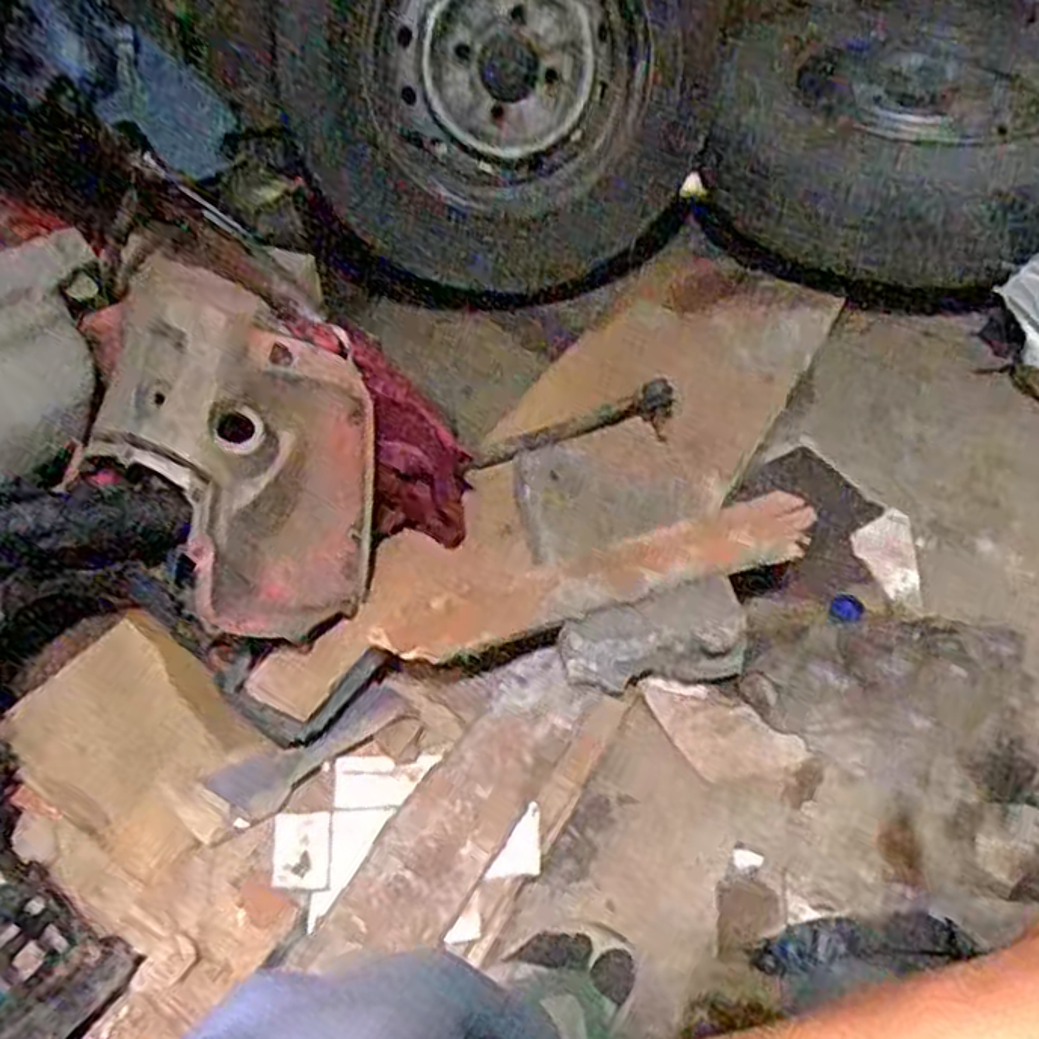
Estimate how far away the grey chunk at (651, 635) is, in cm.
88.7
